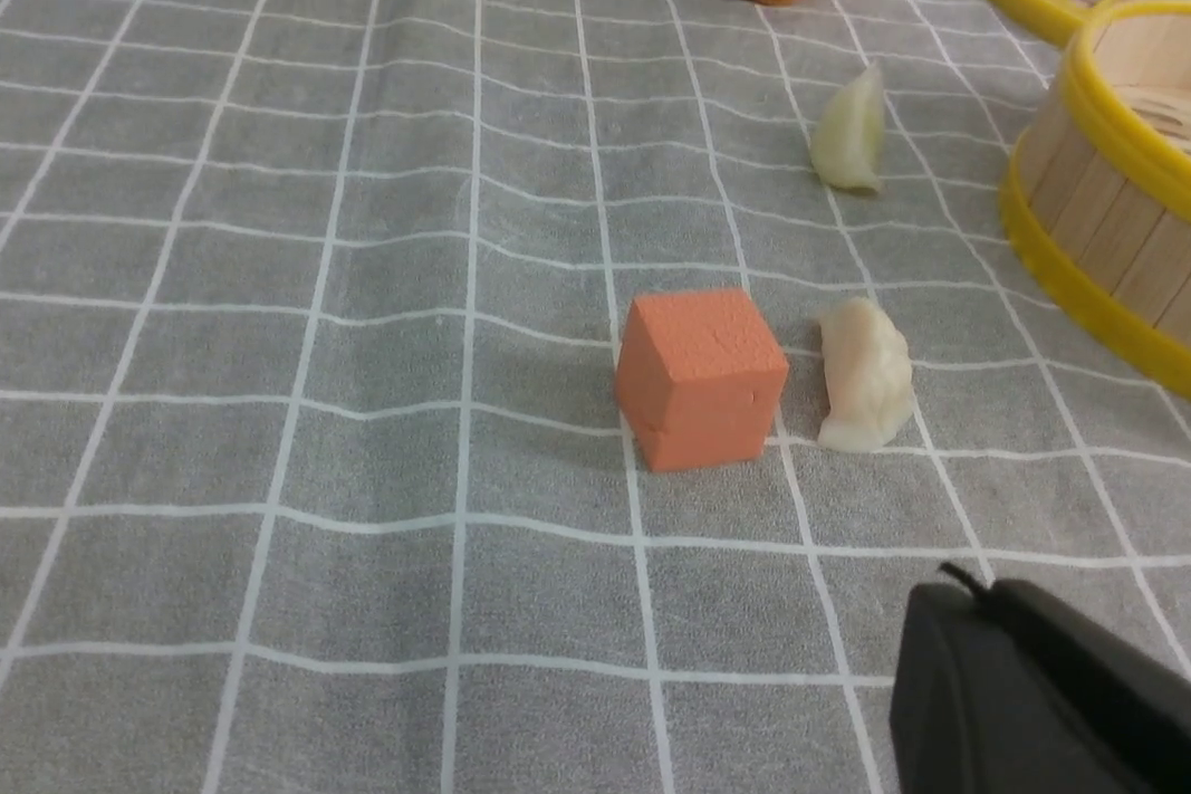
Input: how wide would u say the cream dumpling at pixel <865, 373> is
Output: 27 millimetres
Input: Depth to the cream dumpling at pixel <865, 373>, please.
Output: 316 millimetres
